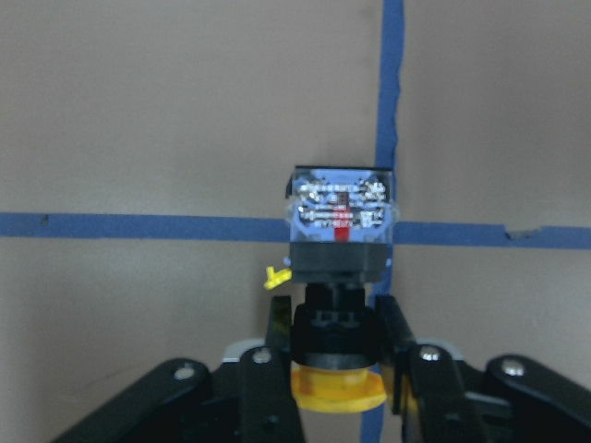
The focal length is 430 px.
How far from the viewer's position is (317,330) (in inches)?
5.44

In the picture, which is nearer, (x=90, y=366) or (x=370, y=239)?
(x=370, y=239)

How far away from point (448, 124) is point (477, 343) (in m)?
0.089

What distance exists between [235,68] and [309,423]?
141 millimetres

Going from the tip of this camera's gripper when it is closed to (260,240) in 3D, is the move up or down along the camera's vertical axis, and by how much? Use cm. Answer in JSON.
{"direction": "up", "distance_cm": 3.1}

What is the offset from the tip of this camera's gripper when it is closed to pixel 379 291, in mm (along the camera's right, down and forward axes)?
(18, -11, 11)

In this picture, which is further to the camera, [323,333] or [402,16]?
[402,16]

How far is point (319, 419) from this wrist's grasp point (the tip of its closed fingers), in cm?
4.1

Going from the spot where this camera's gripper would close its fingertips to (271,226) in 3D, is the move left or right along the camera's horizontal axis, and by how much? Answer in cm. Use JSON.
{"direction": "left", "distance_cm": 2.3}

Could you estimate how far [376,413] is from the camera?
0.561 ft

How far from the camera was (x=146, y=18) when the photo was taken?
16.3 centimetres

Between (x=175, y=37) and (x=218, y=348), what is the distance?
0.120 meters

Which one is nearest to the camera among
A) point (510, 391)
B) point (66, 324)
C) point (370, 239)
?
point (510, 391)

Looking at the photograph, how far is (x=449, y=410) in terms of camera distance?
3.32 inches

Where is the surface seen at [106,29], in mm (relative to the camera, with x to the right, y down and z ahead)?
(-74, -72, 162)

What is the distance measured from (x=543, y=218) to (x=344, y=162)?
0.275ft

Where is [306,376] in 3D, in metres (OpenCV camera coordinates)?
(0.001, 0.050, 0.139)

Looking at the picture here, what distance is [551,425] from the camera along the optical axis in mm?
89

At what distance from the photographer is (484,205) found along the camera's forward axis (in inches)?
6.80

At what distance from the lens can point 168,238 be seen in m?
0.165

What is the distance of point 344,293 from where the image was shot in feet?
0.456

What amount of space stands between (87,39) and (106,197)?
6.0 cm

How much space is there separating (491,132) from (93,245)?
161mm

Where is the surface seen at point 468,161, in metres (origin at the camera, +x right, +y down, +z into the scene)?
(0.066, -0.024, 0.172)

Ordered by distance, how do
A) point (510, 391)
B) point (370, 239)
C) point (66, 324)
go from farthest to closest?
point (66, 324) > point (370, 239) > point (510, 391)

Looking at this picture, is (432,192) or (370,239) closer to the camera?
(370,239)

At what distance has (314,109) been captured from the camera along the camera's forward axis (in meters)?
0.167
